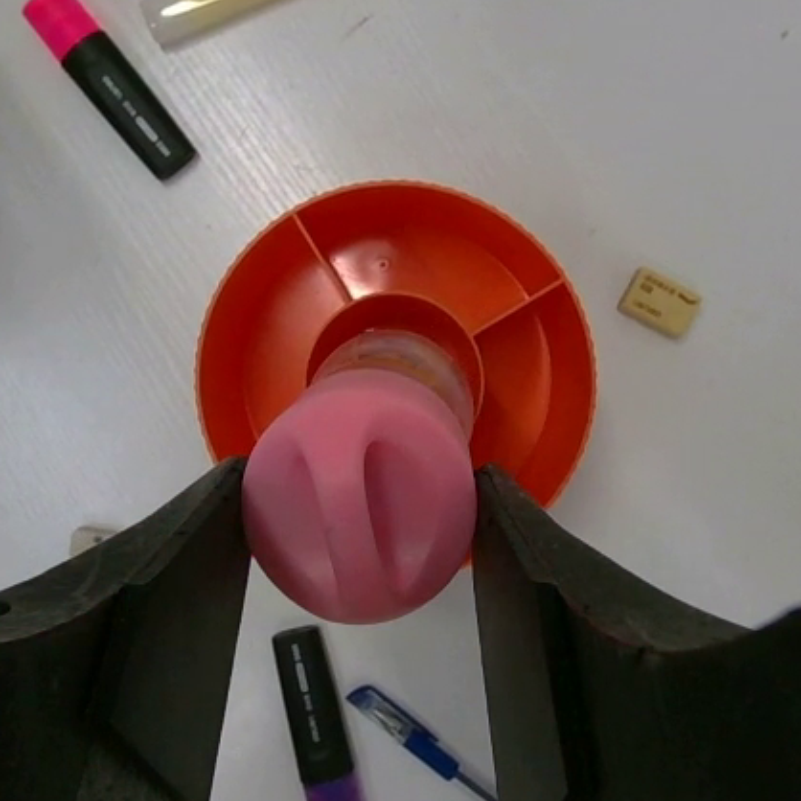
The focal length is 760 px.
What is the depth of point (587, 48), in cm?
36.9
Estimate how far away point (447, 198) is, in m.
0.28
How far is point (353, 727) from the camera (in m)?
0.38
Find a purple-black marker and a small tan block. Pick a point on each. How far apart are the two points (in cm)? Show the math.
Purple-black marker: at (311, 700), depth ≈ 36.5 cm
Small tan block: at (656, 299), depth ≈ 35.9 cm
Offset across the image ≈ 25.5 cm
Depth offset = 36.5 - 35.9 = 0.6 cm
Total distance = √(offset across the image² + depth offset²) = √(25.5² + 0.6²) = 25.5 cm
